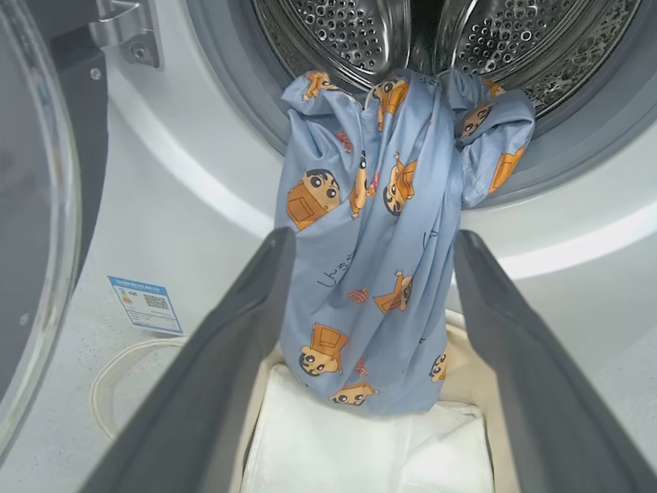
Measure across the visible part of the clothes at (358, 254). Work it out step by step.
Actual span ~ 31.8 cm
Endpoints: (311, 391), (421, 73)
Span in the image = sqrt((421 - 311)**2 + (391 - 73)**2) = 336 px
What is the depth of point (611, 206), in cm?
33.4
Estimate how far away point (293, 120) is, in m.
0.311
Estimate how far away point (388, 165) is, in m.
0.322
